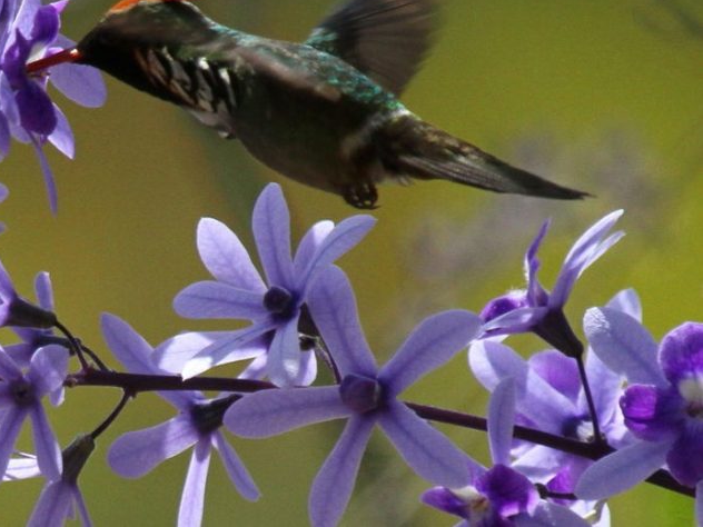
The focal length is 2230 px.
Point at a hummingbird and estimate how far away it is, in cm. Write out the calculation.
Pixel: (304, 88)
Opposite edges: (30, 65), (585, 194)
Size in the image = √((585 − 30)² + (194 − 65)²) = 570 px
True size ≈ 8.1 cm
Distance from the camera = focal length × true size / size in the image = 2230 × 8.1 / 570 = 31.7 cm
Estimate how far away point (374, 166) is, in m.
0.329
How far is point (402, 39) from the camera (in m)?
0.353
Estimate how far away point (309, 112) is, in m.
0.317
